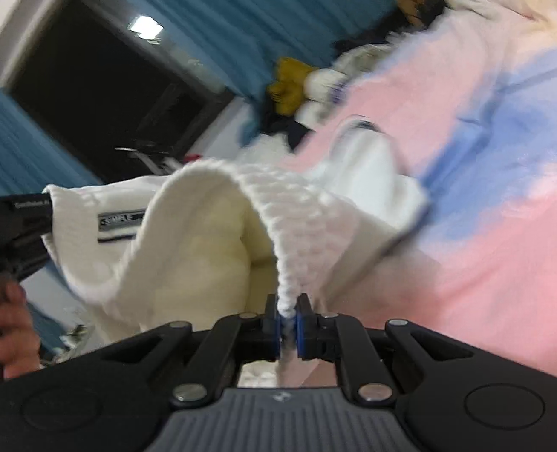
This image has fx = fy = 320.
Give me the depth of the bed at pixel (x=513, y=238). (in millimetres)

About 198 millimeters.

How far into the scene is the point at (x=203, y=110), counting from the camera? (in millimetres)

About 1868 millimeters.

camera to the point at (x=183, y=62) distance pls
(in millimetres)

About 1742 millimeters.

